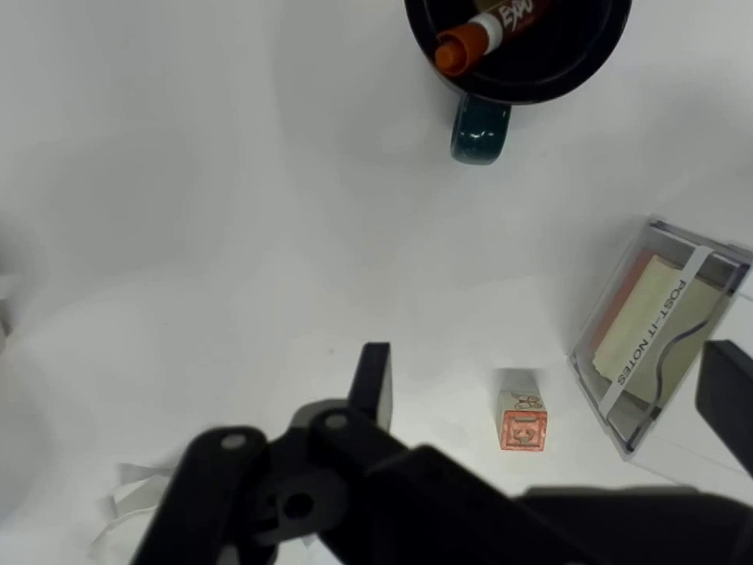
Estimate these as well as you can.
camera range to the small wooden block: 15.4 in
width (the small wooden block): 1.3 in
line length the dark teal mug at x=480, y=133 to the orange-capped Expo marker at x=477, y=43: 1.8 in
